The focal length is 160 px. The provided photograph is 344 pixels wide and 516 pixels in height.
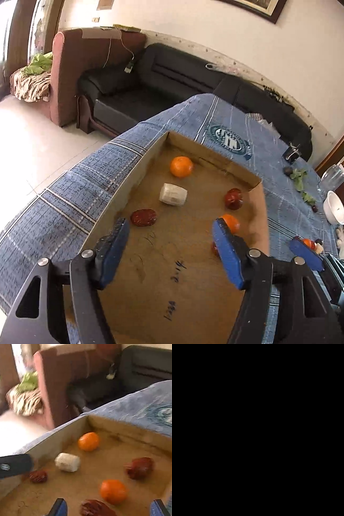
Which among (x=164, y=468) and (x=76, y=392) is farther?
(x=76, y=392)

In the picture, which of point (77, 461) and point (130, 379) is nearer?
point (77, 461)

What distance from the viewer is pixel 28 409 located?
6.417 feet

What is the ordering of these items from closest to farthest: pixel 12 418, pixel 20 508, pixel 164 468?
pixel 20 508
pixel 164 468
pixel 12 418

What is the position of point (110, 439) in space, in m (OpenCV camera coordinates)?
(0.046, 0.018, 0.305)

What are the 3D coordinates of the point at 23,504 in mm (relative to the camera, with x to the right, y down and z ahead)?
(-92, 101, 202)

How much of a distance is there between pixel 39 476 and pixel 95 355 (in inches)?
61.74

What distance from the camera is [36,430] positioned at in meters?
1.960

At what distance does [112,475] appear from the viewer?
228 mm

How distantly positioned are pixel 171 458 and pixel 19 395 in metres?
2.268

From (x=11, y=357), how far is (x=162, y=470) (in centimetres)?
337.6

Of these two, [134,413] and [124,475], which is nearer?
[124,475]

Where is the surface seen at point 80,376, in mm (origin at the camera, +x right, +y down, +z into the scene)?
(-65, -535, 1566)

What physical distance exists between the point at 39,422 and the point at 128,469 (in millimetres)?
1873

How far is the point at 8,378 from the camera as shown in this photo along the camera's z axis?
288.0 centimetres

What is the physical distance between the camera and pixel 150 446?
0.845 feet

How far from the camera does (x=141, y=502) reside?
0.595 feet

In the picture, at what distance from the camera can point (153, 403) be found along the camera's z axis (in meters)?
0.432

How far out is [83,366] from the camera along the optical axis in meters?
1.533

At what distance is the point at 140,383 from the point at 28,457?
1470 millimetres

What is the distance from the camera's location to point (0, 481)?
0.710ft

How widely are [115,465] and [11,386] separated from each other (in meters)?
3.278

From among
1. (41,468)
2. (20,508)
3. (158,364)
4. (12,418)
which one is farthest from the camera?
(12,418)
